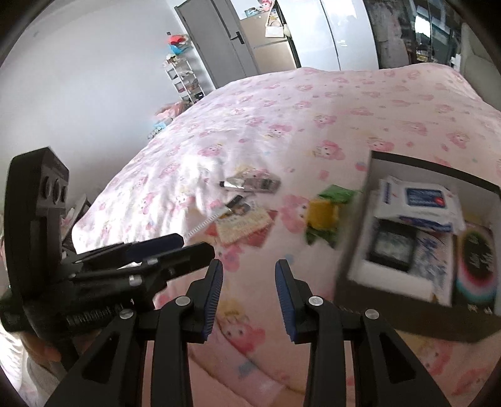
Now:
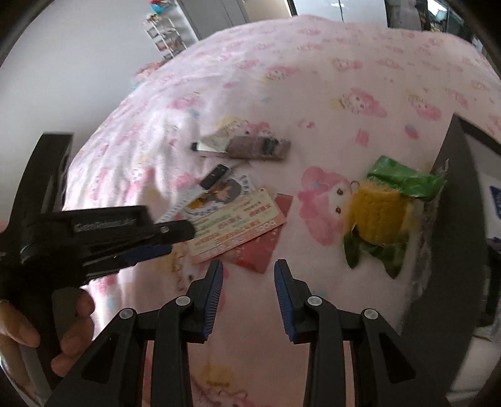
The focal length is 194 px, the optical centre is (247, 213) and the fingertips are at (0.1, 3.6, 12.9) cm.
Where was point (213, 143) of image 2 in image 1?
[233, 182]
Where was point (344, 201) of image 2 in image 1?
[306, 211]
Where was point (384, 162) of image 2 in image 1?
[330, 188]
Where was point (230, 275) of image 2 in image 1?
[242, 249]
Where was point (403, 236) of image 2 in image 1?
[335, 224]
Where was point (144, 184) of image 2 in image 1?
[188, 205]
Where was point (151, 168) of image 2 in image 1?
[192, 195]
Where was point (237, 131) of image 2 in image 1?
[248, 175]
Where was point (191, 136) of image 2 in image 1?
[219, 177]
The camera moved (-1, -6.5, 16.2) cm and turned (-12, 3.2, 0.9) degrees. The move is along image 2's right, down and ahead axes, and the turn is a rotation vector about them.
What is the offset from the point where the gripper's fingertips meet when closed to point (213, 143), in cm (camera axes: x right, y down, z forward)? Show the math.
In image 1: (233, 182)
Lens distortion: small
With the camera's turn undone = (233, 182) rotated by (12, -3.2, -0.9) degrees = (220, 138)
Shift in x = 220 - 213 = 7 px, too small to triangulate
Depth: about 25.6 cm
Right of the camera: about -4.8 cm
Down from the camera: about -9.8 cm
From the fingertips = (right, down, depth) - fingertips = (-4.8, -9.8, 25.6) - (0.1, 3.6, 12.9) = (-4.9, -13.4, 12.7) cm
Would the fingertips close on that exact spot? no
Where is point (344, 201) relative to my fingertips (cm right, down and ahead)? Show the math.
In image 1: (306, 211)
Lens distortion: too large to triangulate
Depth: about 17.7 cm
Right of the camera: about 9.8 cm
Down from the camera: about -1.2 cm
From the fingertips = (right, down, depth) - fingertips = (9.8, -1.2, 17.7) - (0.1, 3.6, 12.9) = (9.7, -4.8, 4.8) cm
Would the fingertips close on that exact spot? no
